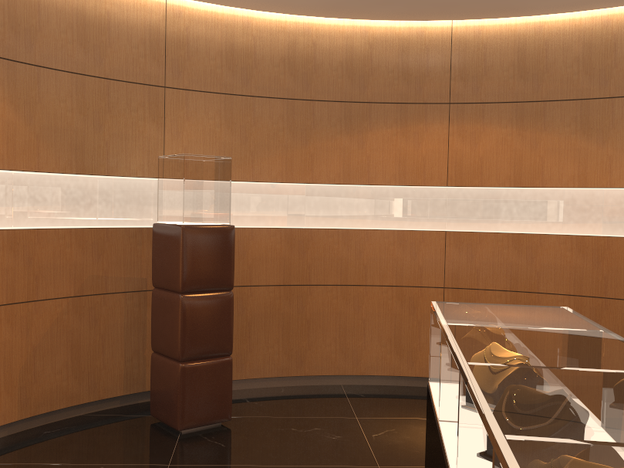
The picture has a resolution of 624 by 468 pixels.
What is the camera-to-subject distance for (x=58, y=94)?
489 cm

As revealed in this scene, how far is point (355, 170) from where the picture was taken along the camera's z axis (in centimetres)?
625

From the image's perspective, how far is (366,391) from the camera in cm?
616

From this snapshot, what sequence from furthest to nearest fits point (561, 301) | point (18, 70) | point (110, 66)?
point (561, 301) > point (110, 66) > point (18, 70)

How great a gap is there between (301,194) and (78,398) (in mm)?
2544

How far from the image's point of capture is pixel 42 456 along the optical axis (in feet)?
14.2

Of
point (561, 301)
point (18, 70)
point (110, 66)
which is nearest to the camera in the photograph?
point (18, 70)

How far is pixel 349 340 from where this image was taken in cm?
631

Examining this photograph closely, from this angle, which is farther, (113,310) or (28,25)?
(113,310)

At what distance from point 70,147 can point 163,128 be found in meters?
0.84

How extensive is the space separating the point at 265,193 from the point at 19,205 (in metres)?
2.14

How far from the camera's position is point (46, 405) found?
4916 mm

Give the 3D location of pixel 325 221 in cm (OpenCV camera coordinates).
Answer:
(12, -12, 622)

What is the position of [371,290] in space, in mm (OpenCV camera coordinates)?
(543, 520, 6307)

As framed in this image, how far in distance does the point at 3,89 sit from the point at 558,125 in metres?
4.43

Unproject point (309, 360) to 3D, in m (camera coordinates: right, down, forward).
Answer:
(-0.02, 1.15, 6.25)

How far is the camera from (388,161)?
6.26 m

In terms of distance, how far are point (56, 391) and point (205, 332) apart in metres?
1.21

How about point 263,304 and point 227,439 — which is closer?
point 227,439

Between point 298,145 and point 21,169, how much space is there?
2425 millimetres

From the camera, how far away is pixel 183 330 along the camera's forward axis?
15.7 ft

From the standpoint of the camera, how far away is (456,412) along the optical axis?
1991 mm
